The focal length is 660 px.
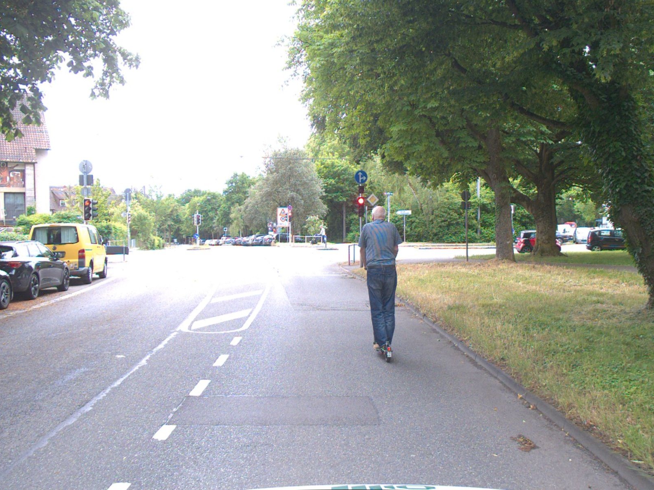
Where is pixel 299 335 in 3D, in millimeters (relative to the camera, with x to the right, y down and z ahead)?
(-434, 1363, 10402)

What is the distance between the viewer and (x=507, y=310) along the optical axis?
1094 centimetres

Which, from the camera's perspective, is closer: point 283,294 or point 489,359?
point 489,359

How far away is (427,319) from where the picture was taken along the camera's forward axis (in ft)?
39.8

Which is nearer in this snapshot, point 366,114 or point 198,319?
point 198,319

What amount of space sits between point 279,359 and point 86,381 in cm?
231

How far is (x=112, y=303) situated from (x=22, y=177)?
162 ft

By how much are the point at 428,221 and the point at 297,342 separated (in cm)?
5316

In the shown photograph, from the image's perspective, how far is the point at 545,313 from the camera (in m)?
10.1

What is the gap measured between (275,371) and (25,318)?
23.4 ft

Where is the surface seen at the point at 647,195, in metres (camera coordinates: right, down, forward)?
(4.67, -0.68, 9.48)

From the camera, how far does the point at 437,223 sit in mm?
60490

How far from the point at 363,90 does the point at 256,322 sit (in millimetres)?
4490

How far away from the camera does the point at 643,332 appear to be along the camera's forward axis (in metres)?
8.07

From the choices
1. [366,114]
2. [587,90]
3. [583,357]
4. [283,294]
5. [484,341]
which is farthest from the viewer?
[366,114]

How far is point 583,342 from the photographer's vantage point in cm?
761

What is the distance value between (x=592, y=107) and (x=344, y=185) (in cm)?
6917

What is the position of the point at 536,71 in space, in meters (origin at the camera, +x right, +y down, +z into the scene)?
(2.93, -2.31, 9.10)

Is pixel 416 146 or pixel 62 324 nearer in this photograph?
pixel 62 324

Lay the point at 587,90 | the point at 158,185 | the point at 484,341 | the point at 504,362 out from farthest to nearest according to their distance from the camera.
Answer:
the point at 158,185, the point at 587,90, the point at 484,341, the point at 504,362

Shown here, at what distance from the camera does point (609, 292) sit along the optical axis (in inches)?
492

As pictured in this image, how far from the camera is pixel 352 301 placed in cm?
1552

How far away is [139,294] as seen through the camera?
18064mm
